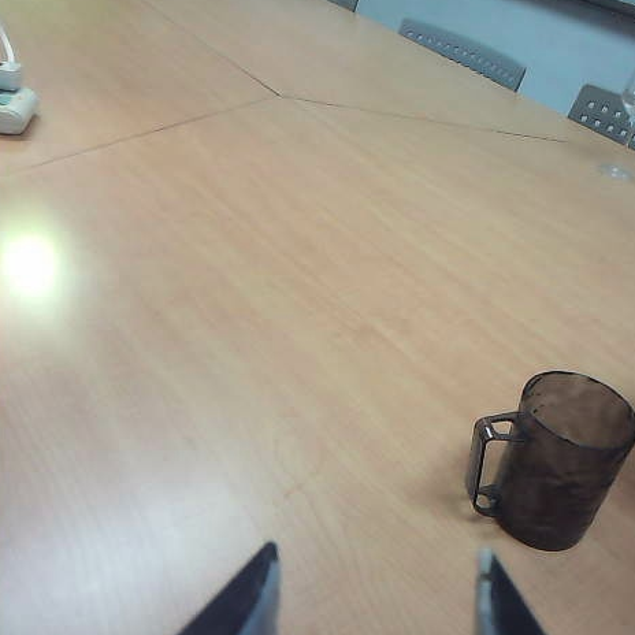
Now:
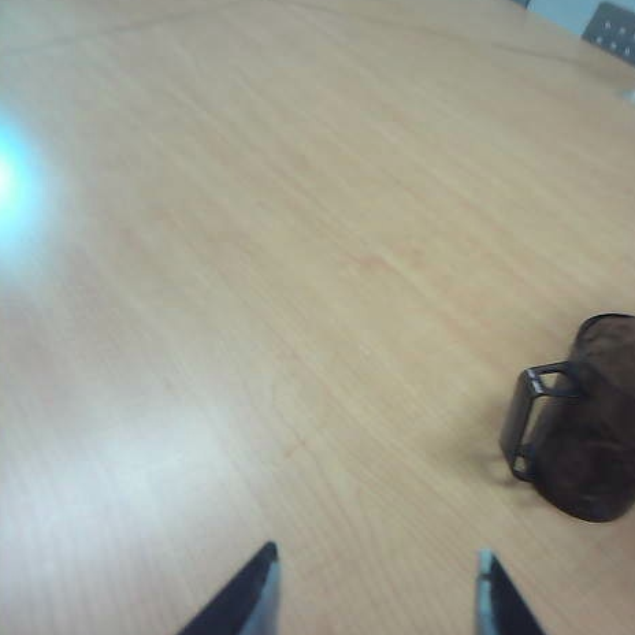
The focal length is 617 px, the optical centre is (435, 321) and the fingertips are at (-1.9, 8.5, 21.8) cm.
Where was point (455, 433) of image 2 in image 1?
[430, 477]
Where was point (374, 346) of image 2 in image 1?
[363, 404]
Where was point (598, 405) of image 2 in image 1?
[539, 447]
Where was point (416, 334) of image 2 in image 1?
[401, 393]
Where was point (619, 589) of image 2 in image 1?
[564, 606]
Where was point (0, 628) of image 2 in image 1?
[55, 631]
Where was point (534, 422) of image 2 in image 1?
[492, 464]
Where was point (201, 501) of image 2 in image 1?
[214, 533]
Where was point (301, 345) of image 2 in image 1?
[301, 405]
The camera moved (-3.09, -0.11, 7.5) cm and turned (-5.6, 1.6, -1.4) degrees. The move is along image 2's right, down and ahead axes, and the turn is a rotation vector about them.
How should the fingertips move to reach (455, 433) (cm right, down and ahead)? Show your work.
Match in image 1: (430, 477)
Lens distortion: small
With the camera's turn undone = (430, 477) rotated by (5.6, -1.6, 1.4) degrees = (410, 414)
Shift in x = 410 - 455 = -45 px
Pixels from centre = 410 - 435 = -25 px
Depth = (focal length * move right - pixels from centre * move ahead) / shift = (617 * (-3.09) - (-25) * 7.5) / (-45) = (-1906.53 - (-187.5)) / (-45) = -1719.03 / (-45) = 38.2 cm
Right of the camera = (x - centre x) * depth / focal length = (455 - 435) * 38.2 / 617 = 1.2 cm
Down from the camera = (y - centre y) * depth / focal length = (433 - 321) * 38.2 / 617 = 6.9 cm
From the fingertips = (right, down, depth) - fingertips = (1.2, 6.9, 38.2) - (-1.9, 8.5, 21.8) = (3.1, -1.6, 16.4) cm
Between the fingers? no
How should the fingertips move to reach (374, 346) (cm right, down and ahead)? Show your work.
Match in image 1: (363, 404)
Lens distortion: small
With the camera's turn undone = (363, 404) rotated by (5.6, -1.6, 1.4) degrees = (345, 341)
Shift in x = 345 - 374 = -29 px
Pixels from centre = 345 - 435 = -90 px
Depth = (focal length * move right - pixels from centre * move ahead) / shift = (617 * (-3.09) - (-90) * 7.5) / (-29) = (-1906.53 - (-675)) / (-29) = -1231.53 / (-29) = 42.5 cm
Right of the camera = (x - centre x) * depth / focal length = (374 - 435) * 42.5 / 617 = -4.2 cm
Down from the camera = (y - centre y) * depth / focal length = (346 - 321) * 42.5 / 617 = 1.7 cm
From the fingertips = (right, down, depth) - fingertips = (-4.2, 1.7, 42.5) - (-1.9, 8.5, 21.8) = (-2.3, -6.8, 20.7) cm
Between the fingers? no
